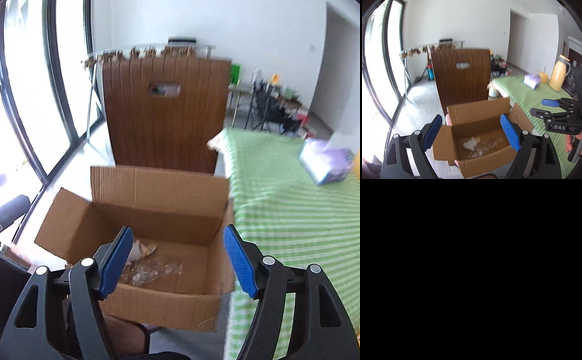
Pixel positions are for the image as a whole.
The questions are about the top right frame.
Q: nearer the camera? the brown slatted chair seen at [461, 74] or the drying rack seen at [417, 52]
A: the brown slatted chair
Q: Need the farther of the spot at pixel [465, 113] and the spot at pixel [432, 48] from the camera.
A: the spot at pixel [432, 48]
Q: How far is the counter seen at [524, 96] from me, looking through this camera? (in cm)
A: 38 cm
